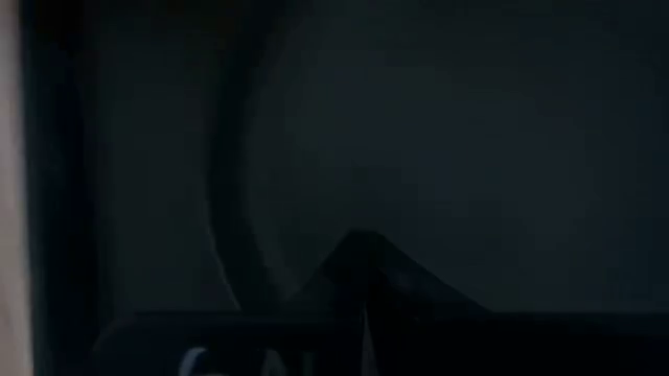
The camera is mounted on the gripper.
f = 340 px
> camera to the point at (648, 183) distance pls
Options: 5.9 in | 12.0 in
5.9 in
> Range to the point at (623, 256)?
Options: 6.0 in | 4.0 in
6.0 in
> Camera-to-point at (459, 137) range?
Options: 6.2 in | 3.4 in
6.2 in
